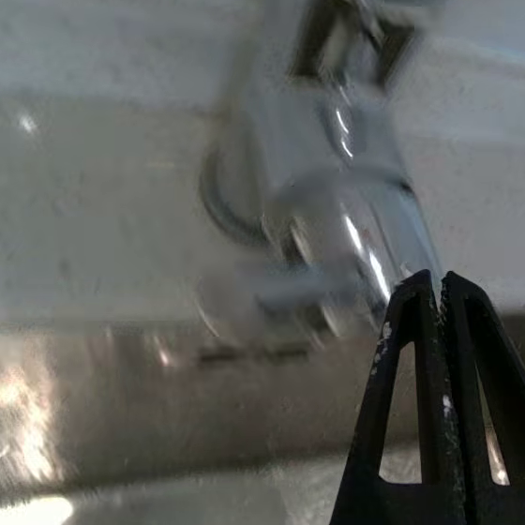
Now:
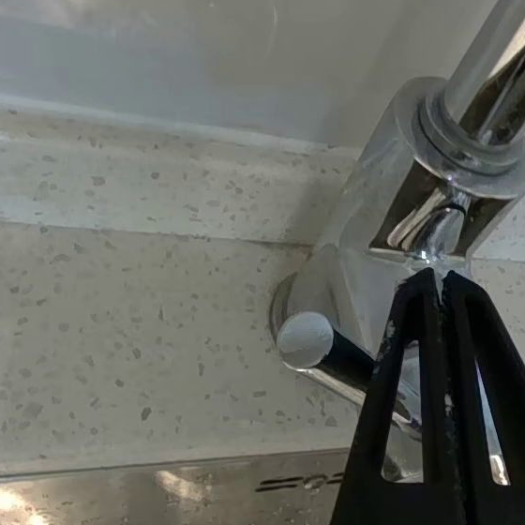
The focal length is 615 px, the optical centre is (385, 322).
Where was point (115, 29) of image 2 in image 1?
out of view
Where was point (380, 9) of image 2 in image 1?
out of view
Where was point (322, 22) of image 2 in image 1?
out of view
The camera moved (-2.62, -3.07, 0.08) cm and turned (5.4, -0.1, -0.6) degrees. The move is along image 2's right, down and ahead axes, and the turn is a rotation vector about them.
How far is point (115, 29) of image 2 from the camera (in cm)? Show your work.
Same point in image 1: out of view, so can't triangulate
Estimated depth: about 19.0 cm
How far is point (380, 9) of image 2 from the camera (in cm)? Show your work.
Same point in image 1: out of view, so can't triangulate
Estimated depth: about 20.8 cm
